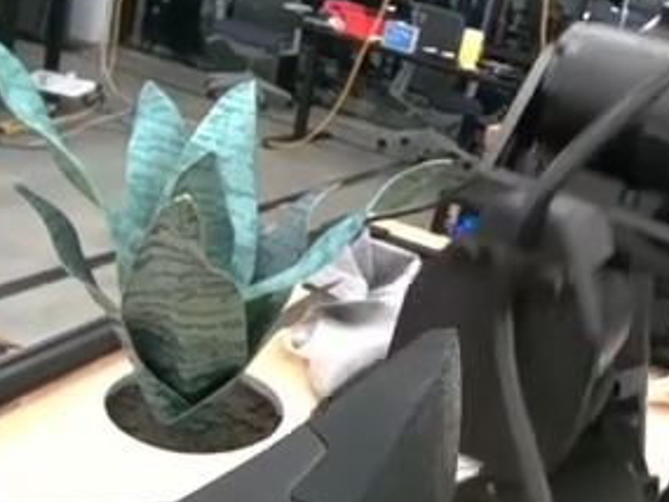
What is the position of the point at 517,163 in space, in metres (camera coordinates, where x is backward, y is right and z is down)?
(-0.261, 0.065, -0.031)

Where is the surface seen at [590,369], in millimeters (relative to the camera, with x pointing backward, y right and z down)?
(-194, 68, 32)

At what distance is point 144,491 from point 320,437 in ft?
1.070

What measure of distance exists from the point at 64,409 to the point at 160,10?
4.939 metres

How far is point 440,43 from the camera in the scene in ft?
12.078

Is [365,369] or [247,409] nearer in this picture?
[247,409]

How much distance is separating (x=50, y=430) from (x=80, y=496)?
0.300ft

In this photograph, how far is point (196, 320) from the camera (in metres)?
0.348

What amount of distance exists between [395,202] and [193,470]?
15.2cm

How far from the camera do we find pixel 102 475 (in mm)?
387

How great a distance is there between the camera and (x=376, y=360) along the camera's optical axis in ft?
1.854

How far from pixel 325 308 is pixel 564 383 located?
47.6 centimetres

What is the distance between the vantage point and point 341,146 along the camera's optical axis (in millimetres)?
4148

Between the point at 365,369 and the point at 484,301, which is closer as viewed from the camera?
the point at 484,301

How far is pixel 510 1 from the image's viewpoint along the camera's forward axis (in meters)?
4.219

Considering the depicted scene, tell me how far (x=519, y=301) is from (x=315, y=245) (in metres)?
0.183

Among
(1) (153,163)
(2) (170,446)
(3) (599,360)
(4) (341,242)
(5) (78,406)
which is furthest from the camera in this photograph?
(5) (78,406)

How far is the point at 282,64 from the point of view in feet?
14.754

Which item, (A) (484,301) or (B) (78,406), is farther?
(B) (78,406)

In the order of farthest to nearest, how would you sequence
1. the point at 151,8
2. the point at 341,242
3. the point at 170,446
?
the point at 151,8, the point at 170,446, the point at 341,242

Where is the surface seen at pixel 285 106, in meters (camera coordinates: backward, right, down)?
(-4.367, -0.251, -0.806)

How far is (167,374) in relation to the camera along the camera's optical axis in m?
0.387

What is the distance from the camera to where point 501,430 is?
20.7 cm
